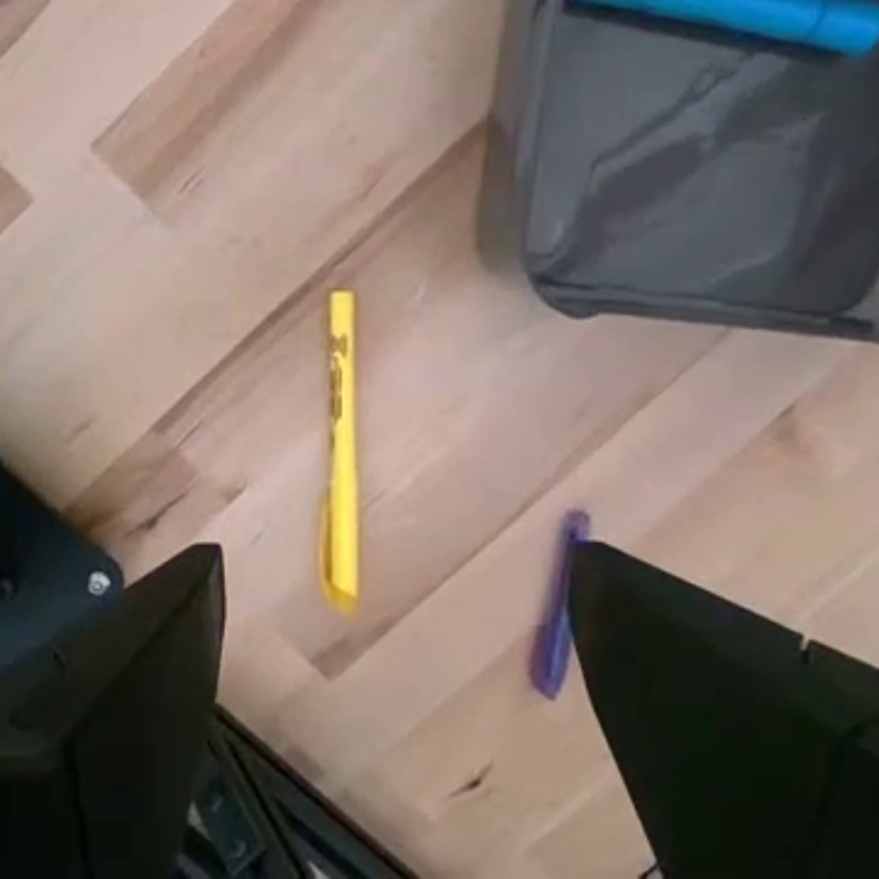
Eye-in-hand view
> With the yellow marker seen at x=338, y=516 as the goal, is the required motion of the purple marker seen at x=550, y=643 to the left or to the right in the image?
Left
> Would the gripper fingertips overshoot the purple marker seen at x=550, y=643 given a forward move of 30 cm?
Yes
> Does the gripper overshoot the yellow marker seen at x=338, y=516 with its fingertips when it advances 40 cm in its pointing direction?
Yes
